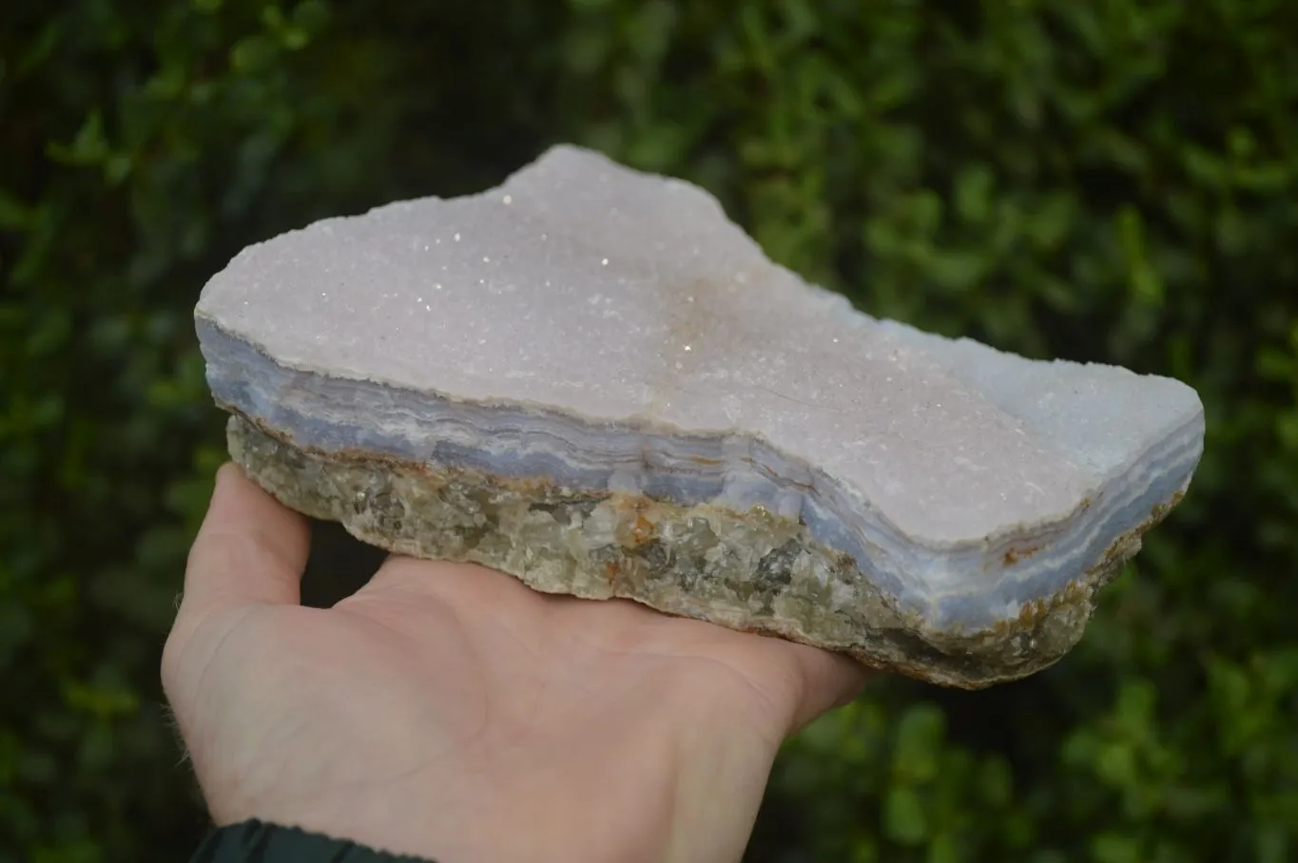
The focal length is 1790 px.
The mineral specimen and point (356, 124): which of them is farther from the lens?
Point (356, 124).
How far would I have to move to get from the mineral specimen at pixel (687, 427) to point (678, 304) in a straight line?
1.6 inches.
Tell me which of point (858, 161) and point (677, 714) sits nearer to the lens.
Point (677, 714).
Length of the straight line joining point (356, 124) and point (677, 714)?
6.3 inches.
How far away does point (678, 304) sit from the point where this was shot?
12.8 inches.
